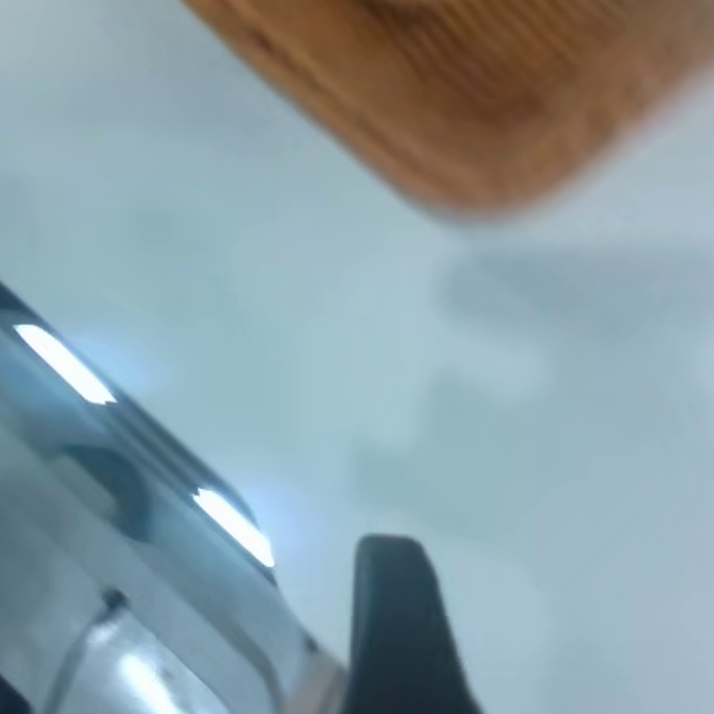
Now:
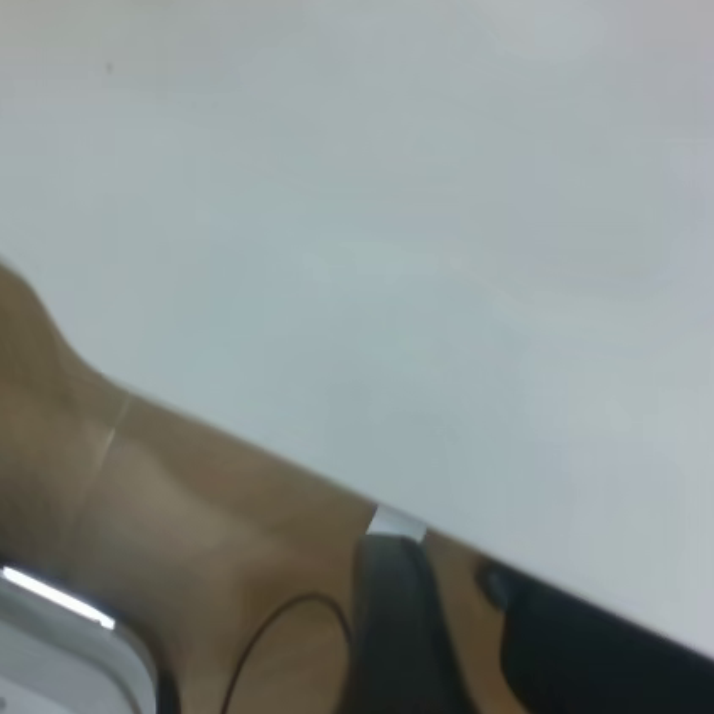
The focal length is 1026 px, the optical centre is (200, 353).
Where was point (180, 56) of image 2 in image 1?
[476, 364]
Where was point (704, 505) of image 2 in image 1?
out of view
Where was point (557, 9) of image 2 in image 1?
out of view
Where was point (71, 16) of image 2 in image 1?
[378, 292]
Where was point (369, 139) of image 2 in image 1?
[650, 509]
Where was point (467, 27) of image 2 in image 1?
out of view
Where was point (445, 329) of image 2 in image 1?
out of view
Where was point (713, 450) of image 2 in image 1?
out of view
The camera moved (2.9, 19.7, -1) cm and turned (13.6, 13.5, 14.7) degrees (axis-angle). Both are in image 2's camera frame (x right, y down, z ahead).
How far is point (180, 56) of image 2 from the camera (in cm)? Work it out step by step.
Same point in image 1: (476, 364)
Lens distortion: small
Without the rotation = (476, 364) rotated by (-13.6, -13.5, -14.7) degrees = (258, 567)
Parallax in y = 567 - 56 = 511 px
Pixels from centre = 567 - 353 = 214 px
Depth = (focal length × move down - pixels from centre × move ahead) / parallax = (1026 × 19.7 - 214 × (-1)) / 511 = (20212.2 - (-214)) / 511 = 20426.2 / 511 = 40.0 cm
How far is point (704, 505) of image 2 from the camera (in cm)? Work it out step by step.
Same point in image 1: out of view, so can't triangulate
Estimated depth ≈ 37.5 cm
